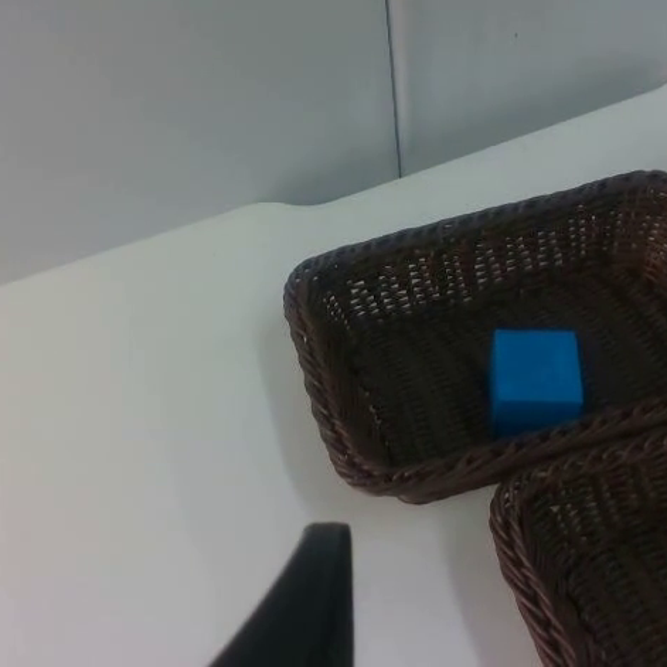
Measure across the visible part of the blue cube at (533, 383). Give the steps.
Actual size ~ 5.2 cm
Edges: (490, 383), (581, 383)
Size in the image = 581 - 490 = 91 px
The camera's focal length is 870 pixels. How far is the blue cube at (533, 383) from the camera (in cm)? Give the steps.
Depth = focal length * actual size / size in the image = 870 * 5.2 / 91 = 49.7 cm
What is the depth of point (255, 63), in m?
0.64
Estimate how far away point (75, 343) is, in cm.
64.2
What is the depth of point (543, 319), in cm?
60.3
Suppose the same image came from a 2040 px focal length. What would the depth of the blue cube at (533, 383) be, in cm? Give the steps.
Depth = focal length * actual size / size in the image = 2040 * 5.2 / 91 = 116.6 cm
